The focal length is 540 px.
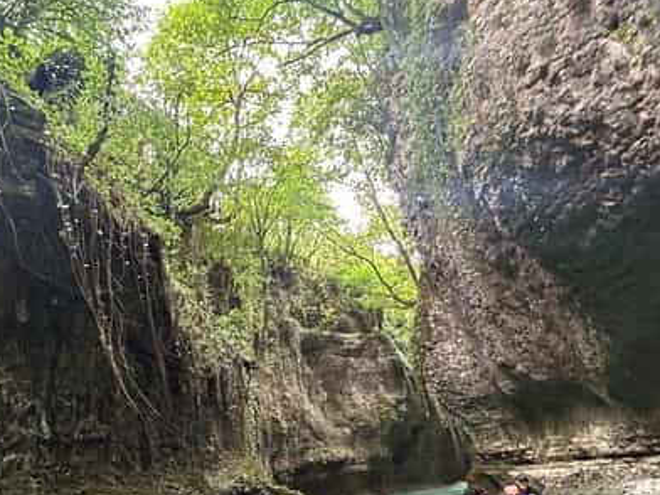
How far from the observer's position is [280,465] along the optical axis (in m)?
17.1

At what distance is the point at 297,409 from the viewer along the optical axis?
18.3 meters

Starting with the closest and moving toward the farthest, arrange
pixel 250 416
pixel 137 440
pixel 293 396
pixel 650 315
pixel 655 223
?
pixel 137 440 < pixel 655 223 < pixel 650 315 < pixel 250 416 < pixel 293 396

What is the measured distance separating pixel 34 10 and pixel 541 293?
32.3ft

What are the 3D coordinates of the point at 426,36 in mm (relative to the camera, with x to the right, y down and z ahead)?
(1671, -3732, 10416)

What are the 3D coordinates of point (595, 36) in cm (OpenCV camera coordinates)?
(320, -254, 732)

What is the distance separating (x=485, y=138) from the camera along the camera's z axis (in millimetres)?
9274

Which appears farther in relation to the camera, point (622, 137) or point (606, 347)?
point (606, 347)

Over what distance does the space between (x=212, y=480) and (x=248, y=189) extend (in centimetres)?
787

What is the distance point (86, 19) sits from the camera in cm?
780

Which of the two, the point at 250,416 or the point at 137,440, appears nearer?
the point at 137,440

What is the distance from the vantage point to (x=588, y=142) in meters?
7.74

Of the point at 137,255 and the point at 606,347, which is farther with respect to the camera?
the point at 606,347

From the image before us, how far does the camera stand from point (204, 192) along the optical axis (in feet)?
40.1

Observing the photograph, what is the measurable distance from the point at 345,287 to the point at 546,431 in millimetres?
11997

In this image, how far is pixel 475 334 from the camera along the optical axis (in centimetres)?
1325

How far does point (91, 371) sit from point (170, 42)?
23.8 feet

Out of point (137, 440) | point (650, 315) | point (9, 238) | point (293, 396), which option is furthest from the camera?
point (293, 396)

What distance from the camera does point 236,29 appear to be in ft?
35.9

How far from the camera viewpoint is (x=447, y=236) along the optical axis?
479 inches

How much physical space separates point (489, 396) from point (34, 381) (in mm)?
11783

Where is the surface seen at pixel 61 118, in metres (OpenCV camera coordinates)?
(-3.41, -1.60, 6.71)

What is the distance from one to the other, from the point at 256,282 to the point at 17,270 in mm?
10697
